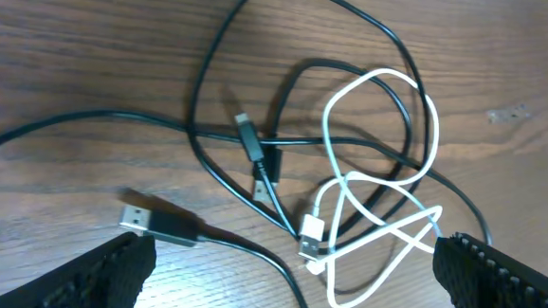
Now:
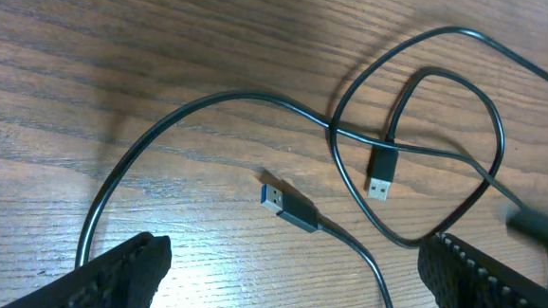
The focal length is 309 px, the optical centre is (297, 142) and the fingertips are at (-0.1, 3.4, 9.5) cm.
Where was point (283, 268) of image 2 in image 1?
[173, 292]
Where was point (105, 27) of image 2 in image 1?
out of view
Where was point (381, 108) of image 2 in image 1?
[260, 105]
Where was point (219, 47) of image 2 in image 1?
[46, 68]
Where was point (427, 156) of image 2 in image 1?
[322, 146]
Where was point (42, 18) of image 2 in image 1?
out of view
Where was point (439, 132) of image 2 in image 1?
[334, 119]
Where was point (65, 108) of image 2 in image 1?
out of view
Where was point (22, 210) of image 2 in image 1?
out of view
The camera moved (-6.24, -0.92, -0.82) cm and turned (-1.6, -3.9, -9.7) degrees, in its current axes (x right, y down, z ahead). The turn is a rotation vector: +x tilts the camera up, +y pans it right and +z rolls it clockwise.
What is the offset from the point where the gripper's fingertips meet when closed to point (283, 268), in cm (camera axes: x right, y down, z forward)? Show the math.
In image 1: (173, 292)
Lens distortion: small
Without the rotation = (173, 292) rotated by (1.6, 3.9, 9.7) degrees = (176, 257)
Shift in x = 176 − 283 = -107 px
Pixels from centre = 176 − 297 = -121 px
Depth = (focal length × move right − pixels from centre × move ahead) / shift = (309 × (-6.24) − (-121) × (-0.82)) / (-107) = (-1928.16 − 99.22) / (-107) = -2027.38 / (-107) = 18.9 cm
Right of the camera = (x − centre x) × depth / focal length = (283 − 297) × 18.9 / 309 = -0.9 cm
Down from the camera = (y − centre y) × depth / focal length = (268 − 142) × 18.9 / 309 = 7.7 cm
From the fingertips = (right, down, depth) − fingertips = (-0.9, 7.7, 18.9) − (-0.1, 3.4, 9.5) = (-0.8, 4.3, 9.4) cm
Would the fingertips close on that exact spot? no
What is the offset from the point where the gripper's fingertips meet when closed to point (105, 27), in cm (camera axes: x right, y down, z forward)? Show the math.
In image 1: out of view, so can't triangulate
Estimated depth ≈ 14.1 cm
Right of the camera = (x − centre x) × depth / focal length = (105 − 297) × 14.1 / 309 = -8.8 cm
Down from the camera = (y − centre y) × depth / focal length = (27 − 142) × 14.1 / 309 = -5.2 cm
From the fingertips = (right, down, depth) − fingertips = (-8.8, -5.2, 14.1) − (-0.1, 3.4, 9.5) = (-8.7, -8.6, 4.6) cm
Would the fingertips close on that exact spot? no
